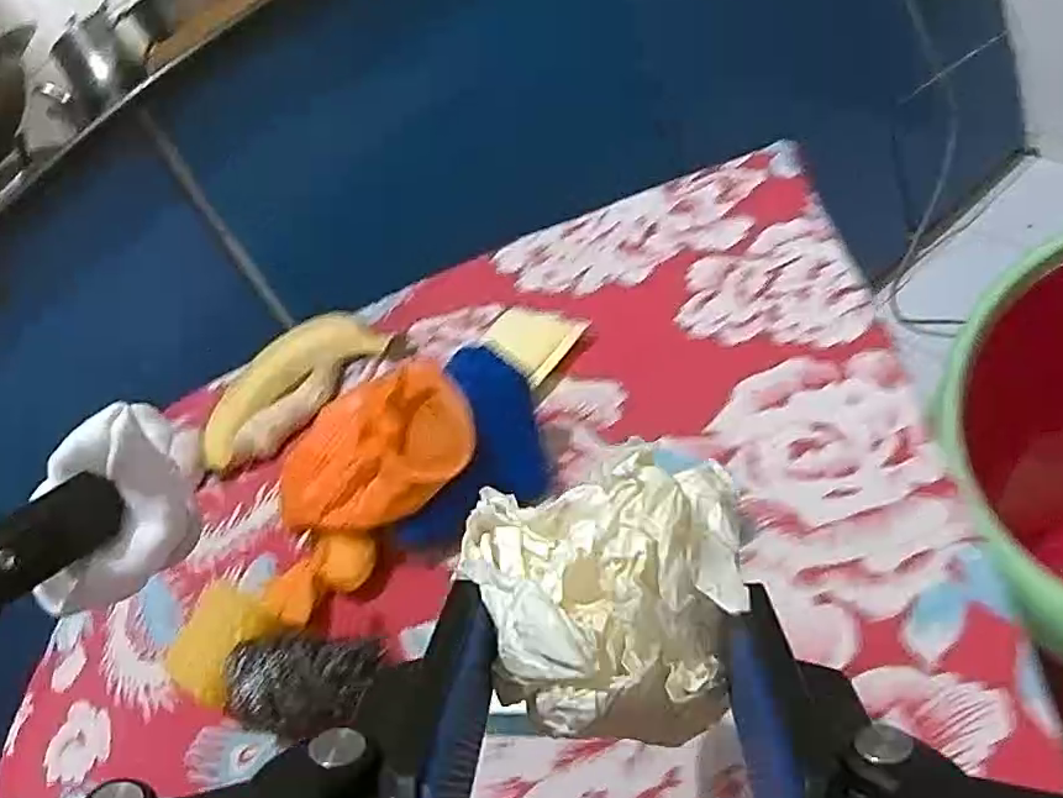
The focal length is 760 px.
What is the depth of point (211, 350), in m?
0.68
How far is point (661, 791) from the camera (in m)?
0.21
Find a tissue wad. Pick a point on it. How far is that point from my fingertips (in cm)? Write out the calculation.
Where the fingertips would meet: pixel (615, 618), depth ≈ 12.9 cm
Tissue wad: pixel (604, 586), depth ≈ 11.1 cm
Forward = object depth − fingertip depth = 11.1 − 12.9 = -1.8 cm
Right of the fingertips ≈ -0.2 cm
Down from the fingertips ≈ -1.0 cm
Total distance = √(forward² + right² + down²) = √((-1.8)² + (-0.2)² + (-1.0)²) = 2.1 cm
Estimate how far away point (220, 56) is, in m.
0.57
